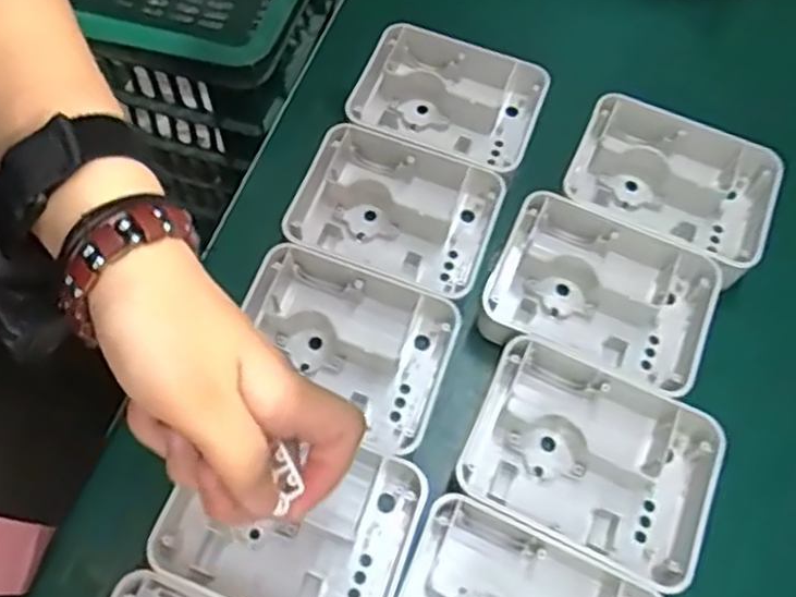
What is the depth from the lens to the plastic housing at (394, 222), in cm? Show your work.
Edge pixels: (304, 175), (488, 242)
Physical size across the view ~ 13.2 cm
Size in pixels = sqrt((488 - 304)**2 + (242 - 175)**2) = 196 px
Focal length ~ 760 px
Distance from the camera = focal length * physical size / size in pixels = 760 * 13.2 / 196 = 51.2 cm
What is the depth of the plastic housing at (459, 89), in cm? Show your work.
Edge pixels: (365, 67), (534, 127)
Physical size across the view ~ 13.2 cm
Size in pixels = sqrt((534 - 365)**2 + (127 - 67)**2) = 179 px
Distance from the camera = focal length * physical size / size in pixels = 760 * 13.2 / 179 = 56.0 cm
